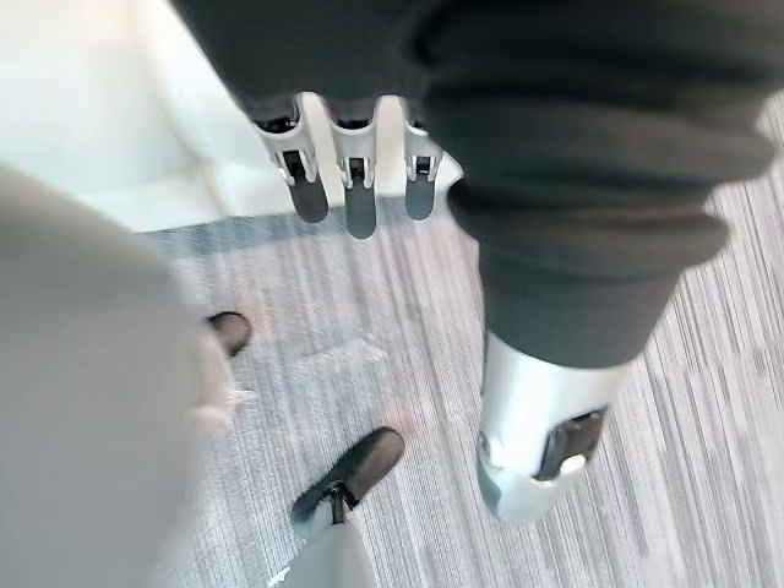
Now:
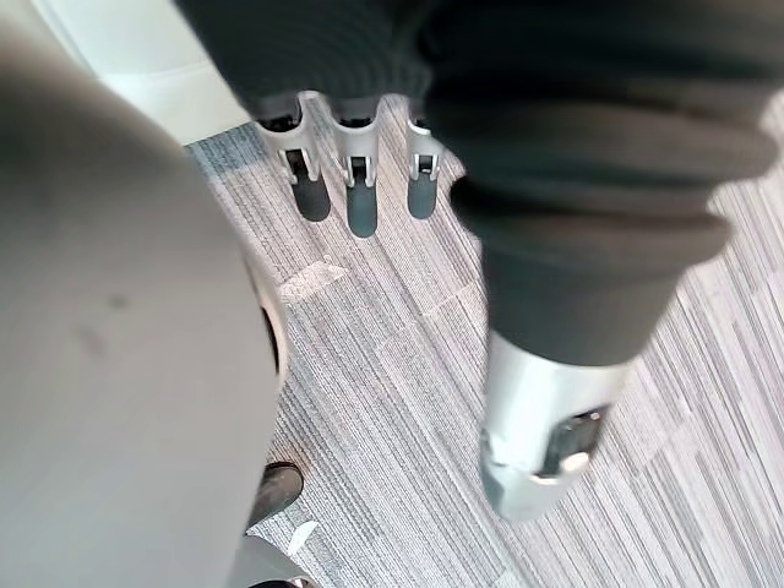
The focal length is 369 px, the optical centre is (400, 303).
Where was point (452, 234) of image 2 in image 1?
hidden
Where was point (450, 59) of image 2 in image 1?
on the gripper
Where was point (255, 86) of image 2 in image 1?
on the gripper
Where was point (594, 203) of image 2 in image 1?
on the gripper
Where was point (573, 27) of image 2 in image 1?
on the gripper
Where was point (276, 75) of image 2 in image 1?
on the gripper
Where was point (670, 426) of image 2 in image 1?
out of view
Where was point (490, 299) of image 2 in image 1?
on the gripper
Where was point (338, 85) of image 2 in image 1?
on the gripper
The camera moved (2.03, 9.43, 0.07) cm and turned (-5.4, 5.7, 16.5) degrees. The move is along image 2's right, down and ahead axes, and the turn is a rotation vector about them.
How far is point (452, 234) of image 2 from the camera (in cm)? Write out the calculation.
In image 1: hidden, so can't triangulate
Depth by eye ~ 68.2 cm
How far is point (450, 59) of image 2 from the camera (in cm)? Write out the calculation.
In image 1: it moves with the camera, so can't triangulate
Depth by eye ~ 5.4 cm
